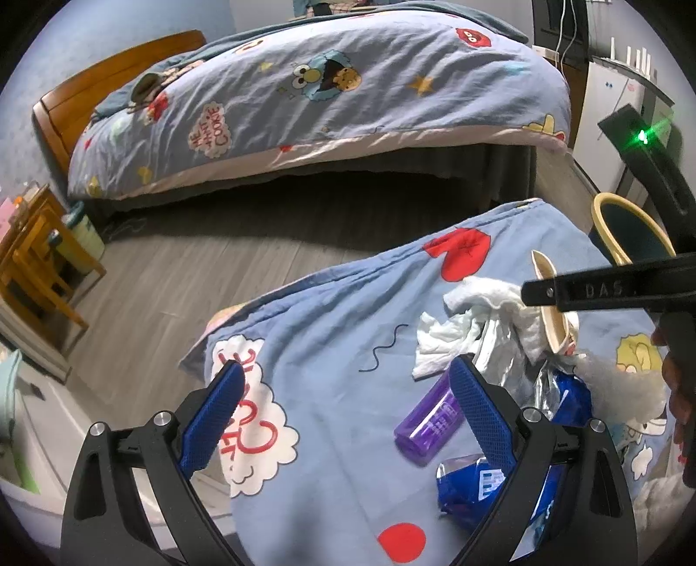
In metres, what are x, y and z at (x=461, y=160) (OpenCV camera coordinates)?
(0.239, -0.268, 0.484)

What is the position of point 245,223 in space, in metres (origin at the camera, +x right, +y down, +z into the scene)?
(-0.315, -0.197, 0.764)

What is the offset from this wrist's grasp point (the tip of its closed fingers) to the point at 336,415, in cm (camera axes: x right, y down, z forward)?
(-0.9, 6.9, 7.0)

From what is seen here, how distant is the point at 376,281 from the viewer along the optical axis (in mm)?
265

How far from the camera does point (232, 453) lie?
17.9 centimetres

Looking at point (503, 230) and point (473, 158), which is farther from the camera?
point (473, 158)

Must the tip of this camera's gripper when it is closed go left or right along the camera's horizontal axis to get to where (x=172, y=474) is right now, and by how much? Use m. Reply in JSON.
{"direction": "left", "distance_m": 0.043}

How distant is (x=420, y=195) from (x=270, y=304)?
62.3 cm

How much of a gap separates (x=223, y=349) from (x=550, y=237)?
1.387 feet

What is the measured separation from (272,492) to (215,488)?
0.34 meters

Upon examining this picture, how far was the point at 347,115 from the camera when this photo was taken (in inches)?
17.95

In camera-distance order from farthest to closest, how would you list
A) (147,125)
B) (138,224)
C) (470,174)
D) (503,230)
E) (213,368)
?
(138,224)
(147,125)
(470,174)
(503,230)
(213,368)

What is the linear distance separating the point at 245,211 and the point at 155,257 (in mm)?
370

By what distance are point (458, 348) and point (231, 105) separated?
68.3 cm

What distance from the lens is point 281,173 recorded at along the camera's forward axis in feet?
2.04

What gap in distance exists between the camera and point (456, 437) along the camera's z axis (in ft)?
0.58

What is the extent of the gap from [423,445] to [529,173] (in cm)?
57.8

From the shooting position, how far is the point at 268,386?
8.41 inches

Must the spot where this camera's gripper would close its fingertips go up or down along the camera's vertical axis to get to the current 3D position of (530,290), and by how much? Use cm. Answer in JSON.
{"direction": "up", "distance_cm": 3.3}

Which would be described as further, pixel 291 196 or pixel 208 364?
pixel 291 196

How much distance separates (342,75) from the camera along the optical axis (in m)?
0.41

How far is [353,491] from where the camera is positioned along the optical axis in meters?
0.16

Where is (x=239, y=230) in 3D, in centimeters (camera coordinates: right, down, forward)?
(-33.0, -17.4, 75.0)

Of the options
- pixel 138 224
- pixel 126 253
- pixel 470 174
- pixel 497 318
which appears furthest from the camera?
pixel 138 224

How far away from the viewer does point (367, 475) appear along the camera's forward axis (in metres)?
0.17

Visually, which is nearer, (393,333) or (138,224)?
(393,333)

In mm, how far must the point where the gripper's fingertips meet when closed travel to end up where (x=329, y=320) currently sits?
118
